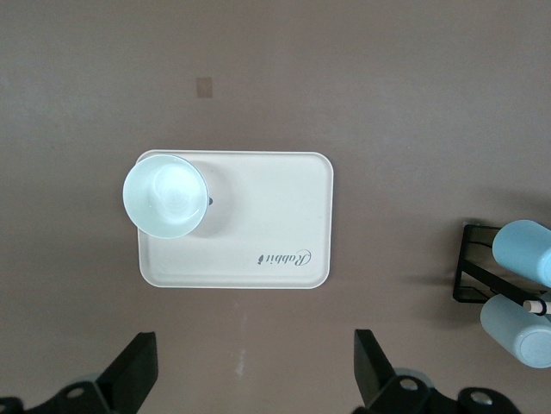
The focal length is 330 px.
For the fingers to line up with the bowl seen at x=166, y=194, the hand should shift 16.1 cm to the left.
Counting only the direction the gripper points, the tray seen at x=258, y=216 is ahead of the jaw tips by 37.1 cm.
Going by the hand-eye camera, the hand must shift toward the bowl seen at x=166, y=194 up.
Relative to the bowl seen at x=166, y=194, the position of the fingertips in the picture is lower.
